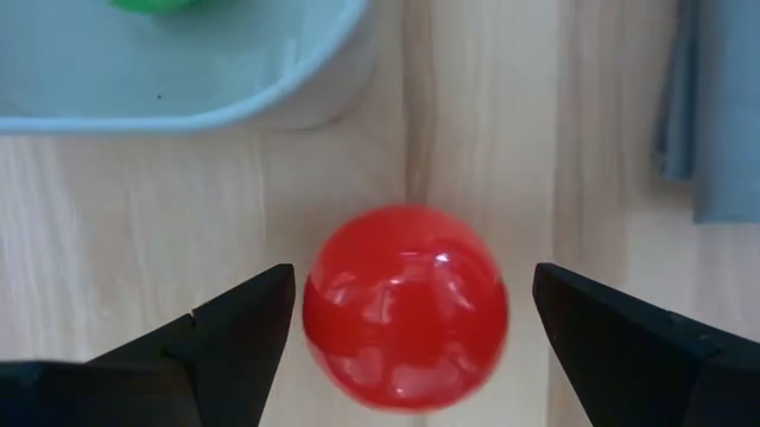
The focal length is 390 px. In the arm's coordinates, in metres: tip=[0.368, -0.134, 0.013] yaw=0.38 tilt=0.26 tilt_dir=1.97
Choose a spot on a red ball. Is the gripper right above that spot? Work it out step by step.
Red ball: pixel (406, 306)
Going straight down, the gripper lands at: (418, 284)
Offset right in the picture ≈ -0.005 m
Offset up in the picture ≈ 0.001 m
Picture right, in the arm's axes = (cos(yaw), sin(yaw)) = (cos(0.38), sin(0.38)) = (0.929, 0.371)
Picture up, in the arm's axes = (-sin(yaw), cos(yaw)) = (-0.371, 0.929)
Move = offset right * picture right + offset up * picture up = -0.005 * (0.929, 0.371) + 0.001 * (-0.371, 0.929) = (-0.005, -0.001) m
New position = tip + move = (0.368, -0.134) + (-0.005, -0.001) = (0.363, -0.135) m
Length of the move = sqrt((-0.005)^2 + (-0.001)^2) = 0.005 m
Lined up (within 0.02 m)? 0.005 < 0.02, so yes
